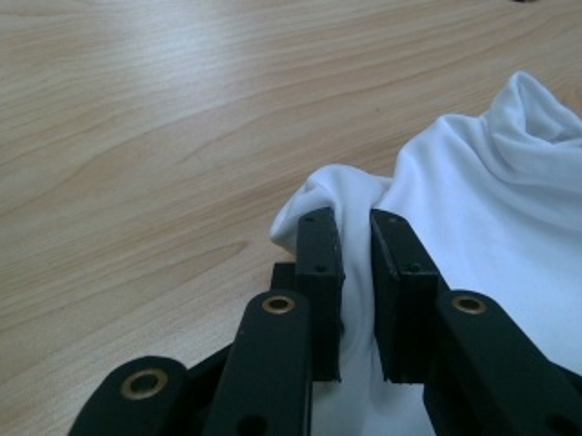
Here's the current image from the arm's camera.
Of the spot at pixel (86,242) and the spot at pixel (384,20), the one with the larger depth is the spot at pixel (384,20).
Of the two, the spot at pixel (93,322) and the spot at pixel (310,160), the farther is the spot at pixel (310,160).
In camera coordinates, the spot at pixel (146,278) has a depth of 14.3 cm.
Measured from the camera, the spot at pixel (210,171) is 16.7 cm away.
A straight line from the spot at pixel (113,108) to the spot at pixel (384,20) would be 15.8 cm long.
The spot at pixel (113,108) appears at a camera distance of 18.1 cm.
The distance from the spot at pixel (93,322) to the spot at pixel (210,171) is 7.1 cm.
